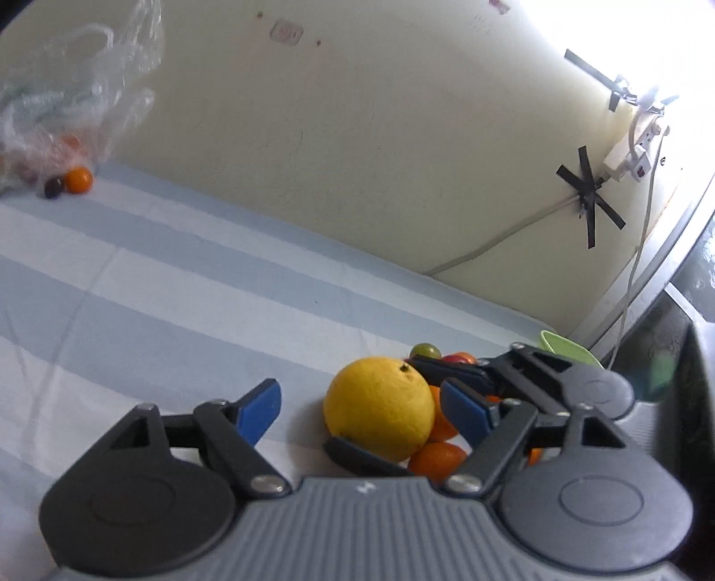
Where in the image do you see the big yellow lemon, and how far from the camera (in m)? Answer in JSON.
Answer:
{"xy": [380, 409], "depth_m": 0.155}

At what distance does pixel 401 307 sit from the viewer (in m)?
0.36

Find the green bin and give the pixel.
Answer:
(565, 349)

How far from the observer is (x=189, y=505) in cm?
4.8

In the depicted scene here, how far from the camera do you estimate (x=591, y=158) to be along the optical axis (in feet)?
1.32

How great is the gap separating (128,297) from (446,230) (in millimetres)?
396

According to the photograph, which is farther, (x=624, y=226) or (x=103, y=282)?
(x=624, y=226)

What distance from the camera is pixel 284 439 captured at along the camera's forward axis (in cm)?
16.7

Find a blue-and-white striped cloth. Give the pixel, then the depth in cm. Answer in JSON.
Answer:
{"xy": [178, 313], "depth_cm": 19.5}

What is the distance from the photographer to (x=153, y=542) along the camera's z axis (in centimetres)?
3.7

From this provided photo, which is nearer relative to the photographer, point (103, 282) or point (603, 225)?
point (103, 282)

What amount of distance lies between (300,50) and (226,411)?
35.7cm

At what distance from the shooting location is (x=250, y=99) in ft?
0.98

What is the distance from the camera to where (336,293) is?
1.047 ft

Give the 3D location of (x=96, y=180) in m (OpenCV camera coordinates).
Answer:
(-0.295, -0.138, 0.255)

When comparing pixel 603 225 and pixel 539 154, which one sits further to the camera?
pixel 603 225

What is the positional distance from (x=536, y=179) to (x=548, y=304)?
274 mm

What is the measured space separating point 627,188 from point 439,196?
393 millimetres

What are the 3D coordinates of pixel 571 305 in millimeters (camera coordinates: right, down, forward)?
(434, -3, 605)

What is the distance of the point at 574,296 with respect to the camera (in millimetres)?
590
